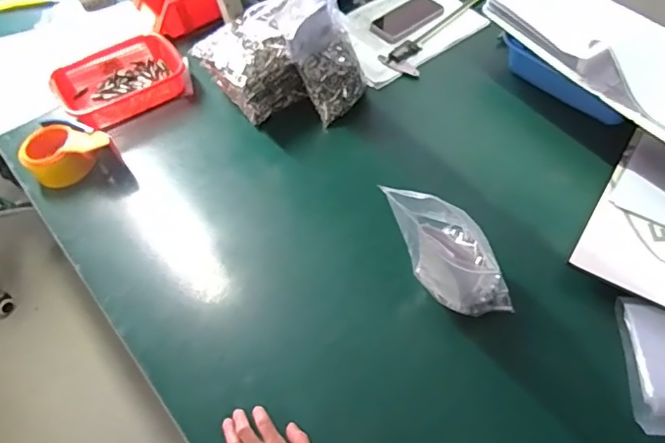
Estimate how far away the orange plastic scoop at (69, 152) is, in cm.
84.4
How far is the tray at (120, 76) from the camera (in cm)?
96.4
